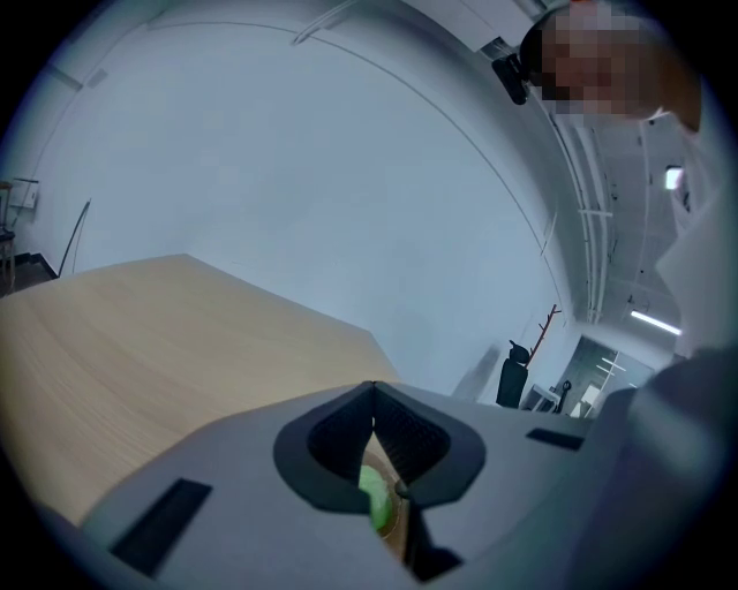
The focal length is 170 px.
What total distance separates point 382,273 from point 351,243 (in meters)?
0.215

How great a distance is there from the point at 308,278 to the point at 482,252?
3.612 feet

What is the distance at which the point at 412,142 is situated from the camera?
0.717 metres

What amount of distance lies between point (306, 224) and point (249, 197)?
0.275 meters

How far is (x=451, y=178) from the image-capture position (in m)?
0.834

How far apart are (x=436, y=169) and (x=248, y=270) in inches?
42.21

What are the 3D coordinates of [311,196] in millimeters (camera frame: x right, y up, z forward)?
(-248, 429, 672)

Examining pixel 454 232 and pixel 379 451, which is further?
pixel 454 232

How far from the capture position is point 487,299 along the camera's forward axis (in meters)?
1.179

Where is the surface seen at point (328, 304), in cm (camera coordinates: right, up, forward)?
(-19.9, -4.4, 82.4)

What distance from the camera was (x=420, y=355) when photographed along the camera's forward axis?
1106 millimetres

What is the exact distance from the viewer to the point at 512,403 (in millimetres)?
1072

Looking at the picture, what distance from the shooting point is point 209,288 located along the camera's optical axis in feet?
1.481

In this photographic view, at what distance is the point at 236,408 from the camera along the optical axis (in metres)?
0.204

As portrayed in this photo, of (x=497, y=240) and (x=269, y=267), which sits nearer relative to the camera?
(x=269, y=267)

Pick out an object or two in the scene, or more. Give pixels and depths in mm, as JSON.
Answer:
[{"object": "pale wall", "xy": [287, 173], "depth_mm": 612}]

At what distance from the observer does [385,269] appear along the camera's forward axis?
2.837 ft

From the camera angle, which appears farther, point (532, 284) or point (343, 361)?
point (532, 284)
